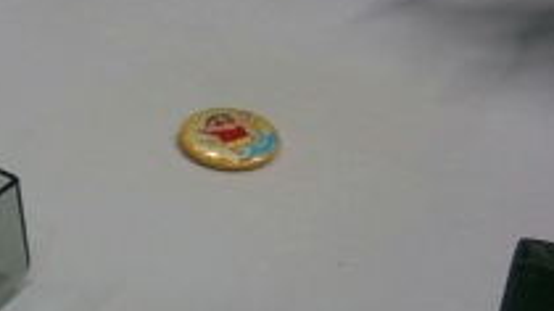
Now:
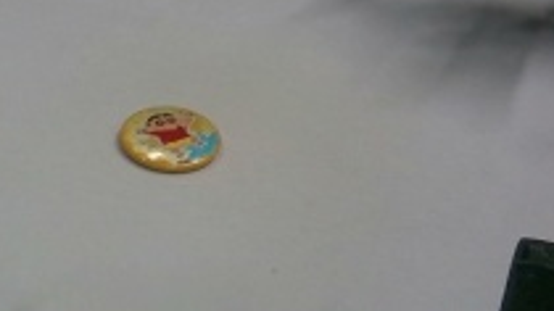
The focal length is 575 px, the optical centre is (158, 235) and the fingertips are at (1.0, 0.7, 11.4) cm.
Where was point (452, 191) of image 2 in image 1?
[520, 186]
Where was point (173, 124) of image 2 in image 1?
[232, 124]
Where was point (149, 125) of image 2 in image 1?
[208, 125]
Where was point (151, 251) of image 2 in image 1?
[214, 246]
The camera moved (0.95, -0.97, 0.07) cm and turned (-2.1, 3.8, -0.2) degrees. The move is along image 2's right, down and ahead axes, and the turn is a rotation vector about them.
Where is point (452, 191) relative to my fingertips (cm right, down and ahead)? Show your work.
In image 1: (520, 186)
Lens distortion: small
Corrected for the turn = (520, 186) rotated by (2.1, -3.8, 0.2) degrees = (470, 168)
Parallax in y = 168 − 191 = -23 px
Pixels from centre = 168 − 235 = -67 px
Depth = (focal length × move down − pixels from centre × move ahead) ÷ parallax = (575 × (-0.97) − (-67) × 0.07) ÷ (-23) = (-557.75 − (-4.69)) ÷ (-23) = -553.06 ÷ (-23) = 24.0 cm
Right of the camera = (x − centre x) × depth ÷ focal length = (452 − 158) × 24.0 ÷ 575 = 12.3 cm
Down from the camera = (y − centre y) × depth ÷ focal length = (191 − 235) × 24.0 ÷ 575 = -1.8 cm
From the fingertips = (right, down, depth) − fingertips = (12.3, -1.8, 24.0) − (1.0, 0.7, 11.4) = (11.3, -2.5, 12.6) cm
Is that point where the fingertips would close? no
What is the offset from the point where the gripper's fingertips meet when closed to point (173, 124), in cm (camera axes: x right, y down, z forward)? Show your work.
In image 1: (232, 124)
Lens distortion: small
Corrected for the turn = (232, 124) rotated by (2.1, -3.8, 0.2) degrees = (194, 103)
Parallax in x = 194 − 173 = 21 px
Pixels from centre = 194 − 158 = 36 px
Depth = (focal length × move right − pixels from centre × move ahead) ÷ parallax = (575 × 0.95 − 36 × 0.07) ÷ 21 = (546.25 − 2.52) ÷ 21 = 543.73 ÷ 21 = 25.9 cm
Right of the camera = (x − centre x) × depth ÷ focal length = (173 − 158) × 25.9 ÷ 575 = 0.7 cm
Down from the camera = (y − centre y) × depth ÷ focal length = (124 − 235) × 25.9 ÷ 575 = -5.0 cm
From the fingertips = (right, down, depth) − fingertips = (0.7, -5.0, 25.9) − (1.0, 0.7, 11.4) = (-0.3, -5.7, 14.5) cm
Is that point where the fingertips would close? no
